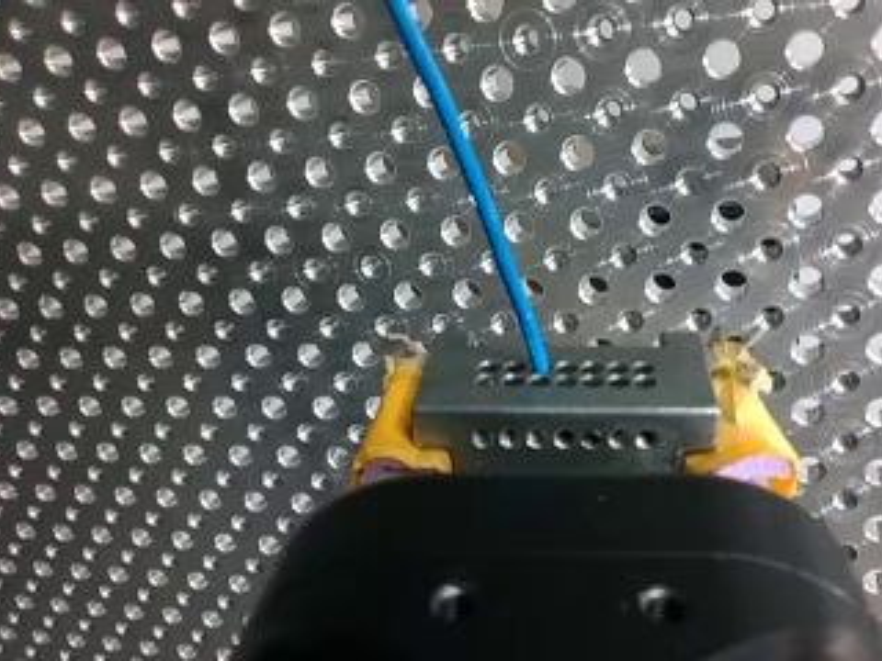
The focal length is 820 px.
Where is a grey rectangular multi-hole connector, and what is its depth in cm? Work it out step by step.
Pixel: (607, 417)
Edge pixels: (413, 421), (716, 399)
Apparent size = √((716 - 413)² + (421 - 399)²) = 304 px
Actual size ≈ 4.4 cm
Depth = focal length × actual size / apparent size = 820 × 4.4 / 304 = 11.9 cm
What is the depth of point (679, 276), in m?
0.236
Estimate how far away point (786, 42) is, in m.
0.204
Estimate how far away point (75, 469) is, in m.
0.332
